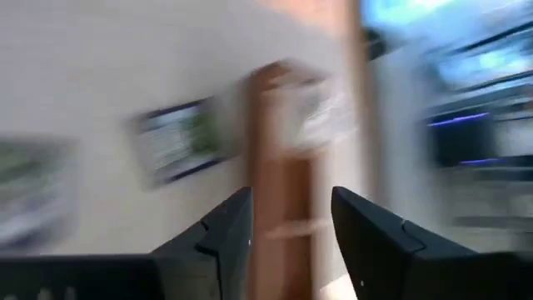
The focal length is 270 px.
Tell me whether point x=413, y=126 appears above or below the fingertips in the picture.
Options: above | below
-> above
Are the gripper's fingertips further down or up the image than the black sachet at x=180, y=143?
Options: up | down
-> down
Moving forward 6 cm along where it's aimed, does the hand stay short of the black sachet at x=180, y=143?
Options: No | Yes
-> Yes
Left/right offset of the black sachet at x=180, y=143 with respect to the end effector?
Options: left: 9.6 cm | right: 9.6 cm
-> left: 9.6 cm
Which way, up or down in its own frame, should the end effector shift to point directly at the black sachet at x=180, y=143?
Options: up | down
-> down
